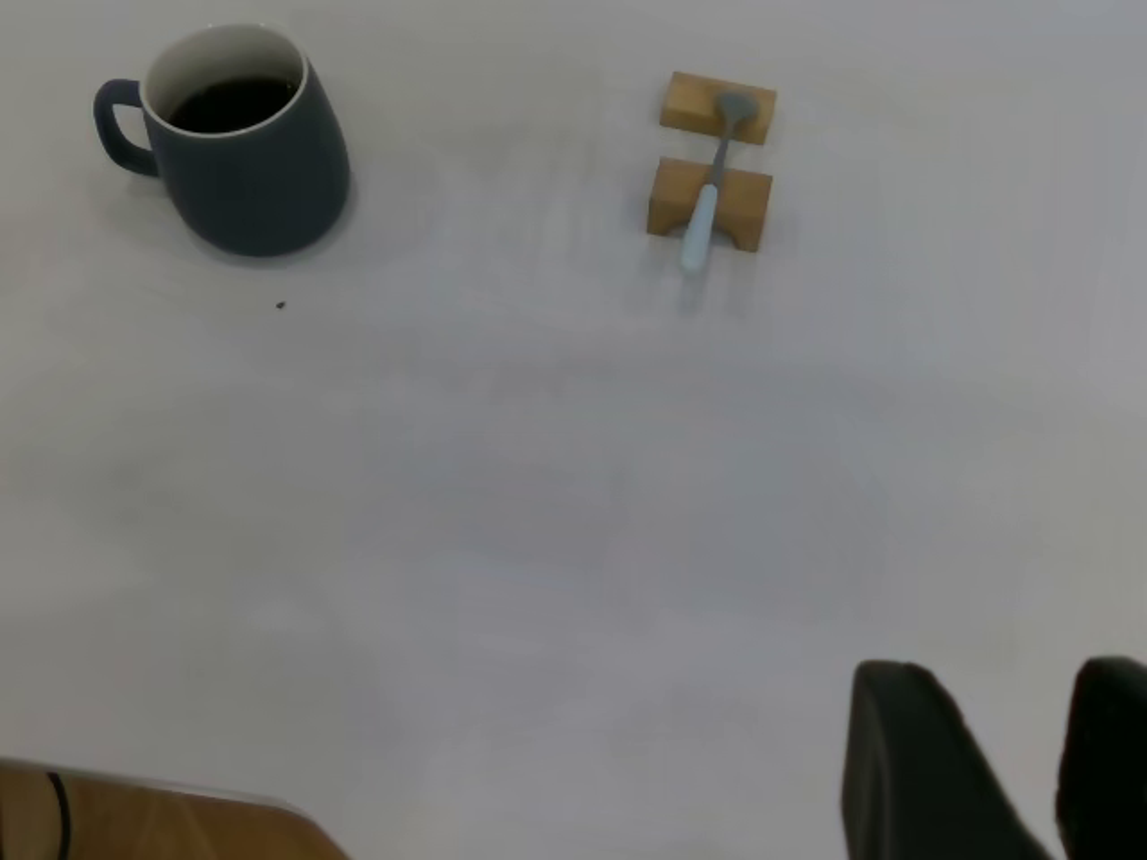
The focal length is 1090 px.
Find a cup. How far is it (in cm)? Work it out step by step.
Position in the image: (251, 162)
Edge pixels: (163, 183), (329, 101)
Apparent span = √((329 - 163)² + (183 - 101)²) = 185 px
Real span ≈ 9.1 cm
Depth = focal length × real span / apparent span = 1090 × 9.1 / 185 = 53.6 cm
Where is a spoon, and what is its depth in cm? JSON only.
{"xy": [705, 208], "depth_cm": 54.9}
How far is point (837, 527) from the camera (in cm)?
50.0
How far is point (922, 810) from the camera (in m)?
0.091
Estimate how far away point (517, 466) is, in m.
0.514
